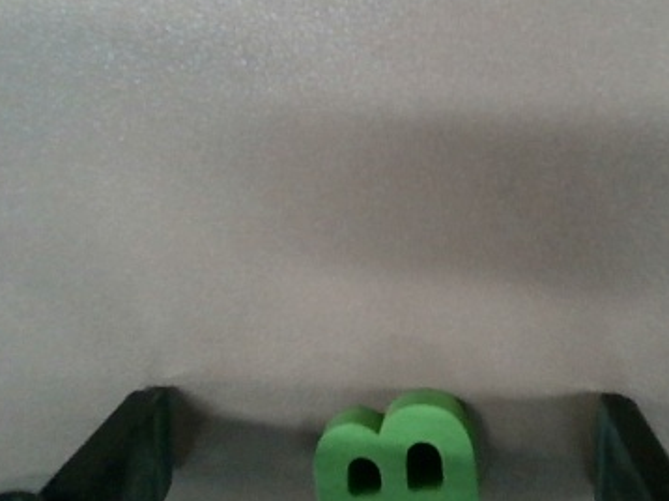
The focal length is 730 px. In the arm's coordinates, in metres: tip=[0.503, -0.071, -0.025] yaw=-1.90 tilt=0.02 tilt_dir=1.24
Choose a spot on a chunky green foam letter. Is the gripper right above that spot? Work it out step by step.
Chunky green foam letter: pixel (395, 468)
Where the gripper would land: (382, 431)
Gap right in the picture ≈ 0.004 m
Gap up in the picture ≈ 0.006 m (measured in the arm's xy plane; from this camera angle, the point appears below the landing spot)
Picture right, in the arm's axes = (cos(yaw), sin(yaw)) = (cos(-1.90), sin(-1.90)) = (-0.323, -0.946)
Picture up, in the arm's axes = (-sin(yaw), cos(yaw)) = (0.946, -0.323)
Move = gap right × picture right + gap up × picture up = 0.004 × (-0.323, -0.946) + 0.006 × (0.946, -0.323) = (0.004, -0.006) m
New position = tip + move = (0.503, -0.071) + (0.004, -0.006) = (0.507, -0.077) m
Length of the move = √(0.004² + (-0.006)²) = 0.007 m
Lined up (within 0.02 m)? 0.007 < 0.02, so yes
